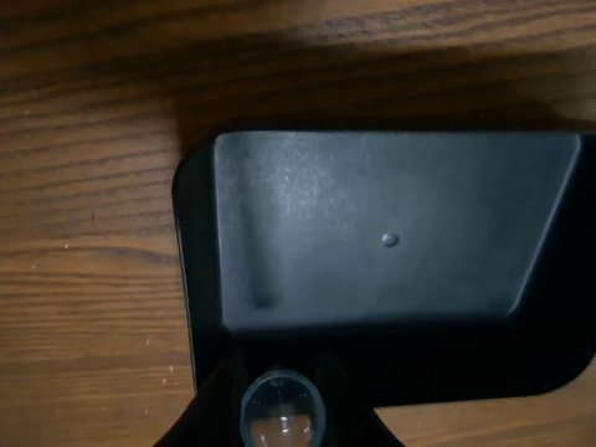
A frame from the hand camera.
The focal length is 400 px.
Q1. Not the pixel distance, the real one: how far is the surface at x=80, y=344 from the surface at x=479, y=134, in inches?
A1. approximately 8 in

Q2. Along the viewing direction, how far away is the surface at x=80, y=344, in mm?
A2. approximately 197 mm

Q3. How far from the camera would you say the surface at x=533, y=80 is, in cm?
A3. approximately 17 cm

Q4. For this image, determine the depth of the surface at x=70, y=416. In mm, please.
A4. approximately 220 mm

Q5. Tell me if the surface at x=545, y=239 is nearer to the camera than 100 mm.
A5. no

